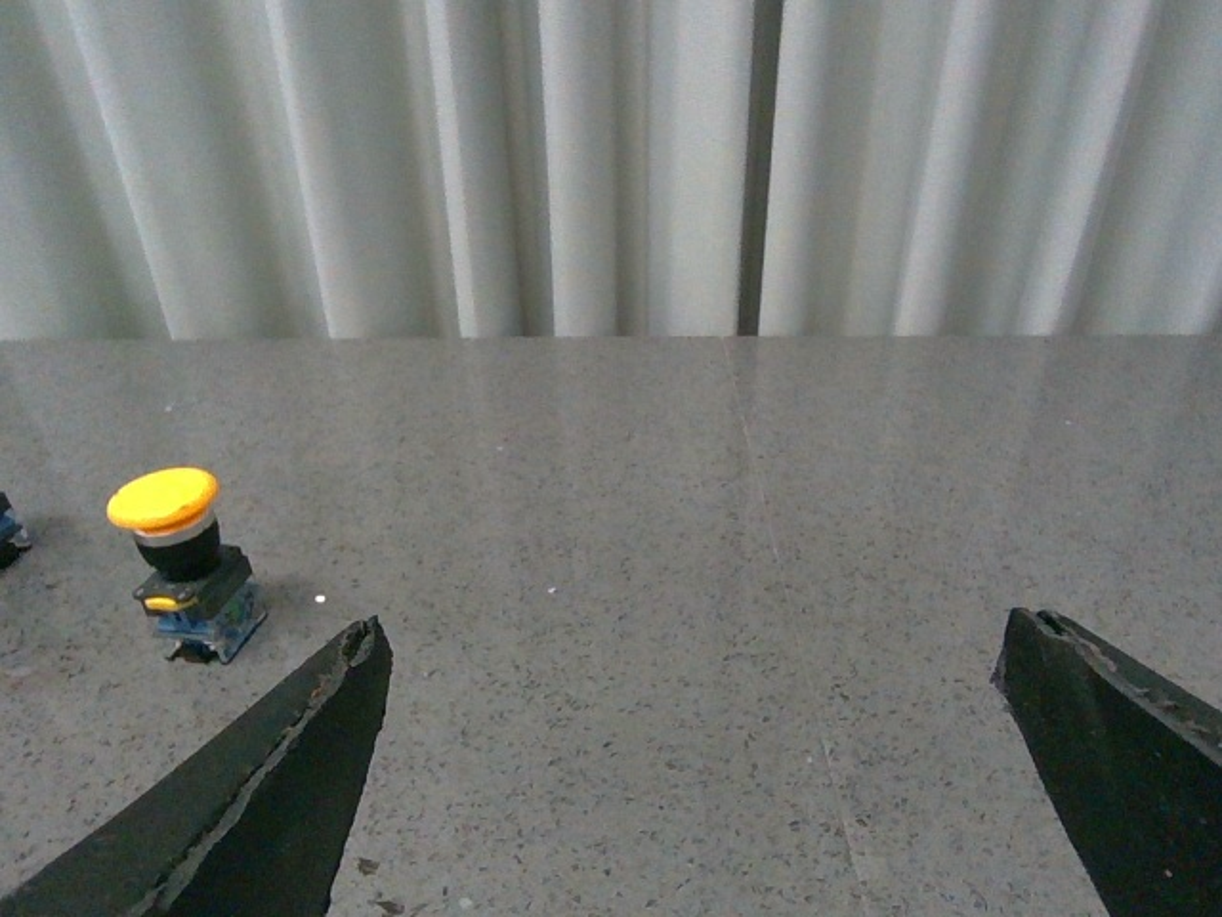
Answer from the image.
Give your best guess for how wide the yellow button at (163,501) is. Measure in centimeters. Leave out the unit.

3.7

